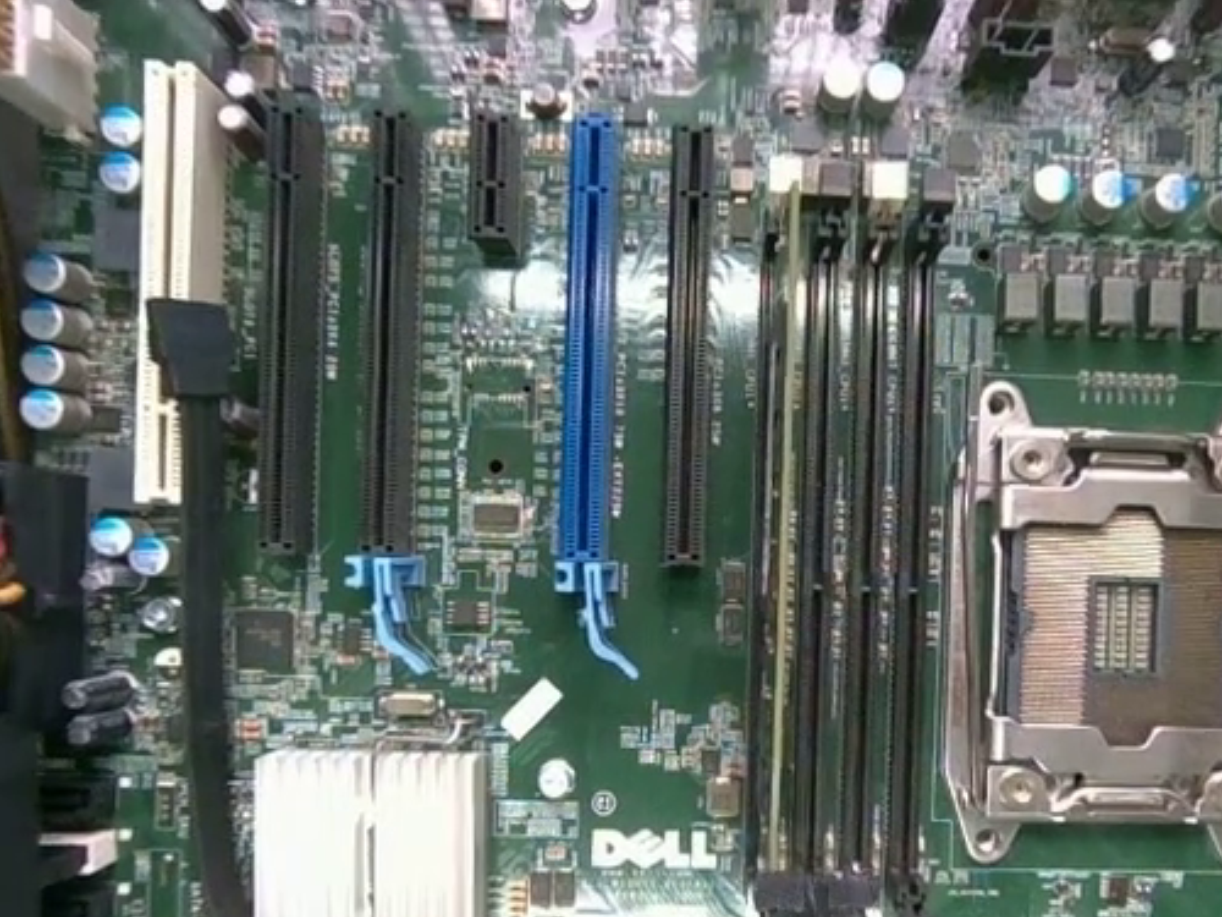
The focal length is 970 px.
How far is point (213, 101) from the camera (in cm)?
19.1
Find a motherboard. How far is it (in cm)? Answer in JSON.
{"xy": [536, 722], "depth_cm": 20.3}
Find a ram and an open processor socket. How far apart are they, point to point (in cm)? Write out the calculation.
Ram: pixel (780, 546), depth ≈ 20.3 cm
Open processor socket: pixel (1123, 622), depth ≈ 20.8 cm
Gap across the image ≈ 7.6 cm
Depth gap = 20.8 − 20.3 = 0.5 cm
Distance = √(gap across the image² + depth gap²) = √(7.6² + 0.5²) = 7.6 cm
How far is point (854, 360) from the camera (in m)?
0.20
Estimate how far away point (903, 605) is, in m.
0.20
